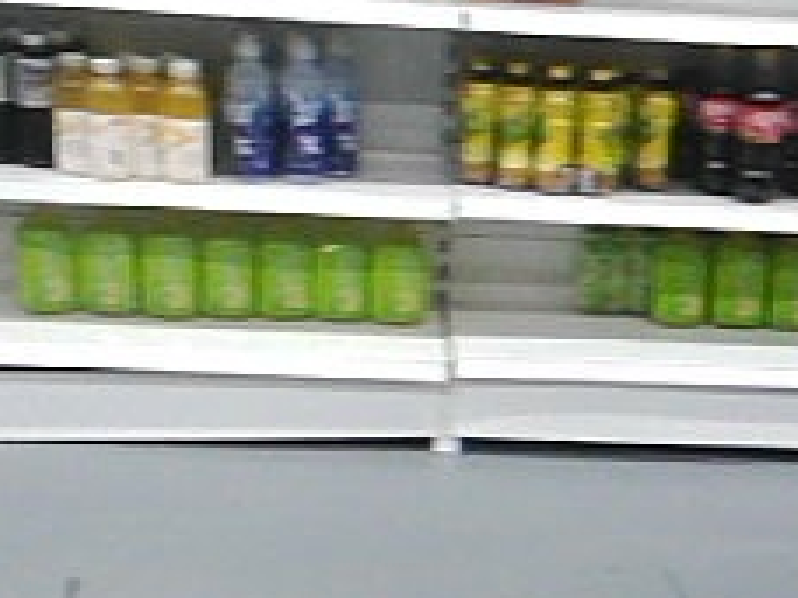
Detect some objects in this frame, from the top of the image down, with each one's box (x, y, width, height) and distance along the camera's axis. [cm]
dark soda bottle: [732, 52, 59, 151]; 291.4 cm
dark soda bottle: [696, 52, 46, 144]; 295.2 cm
yellow bottle: [84, 56, 49, 126]; 276.4 cm
yellow bottle: [158, 59, 52, 123]; 279.9 cm
green bottle: [18, 213, 59, 102]; 294.1 cm
green bottle: [371, 224, 63, 101]; 301.7 cm
green bottle: [200, 224, 56, 94]; 298.5 cm
green bottle: [651, 231, 59, 94]; 313.3 cm
green bottle: [710, 234, 60, 95]; 312.1 cm

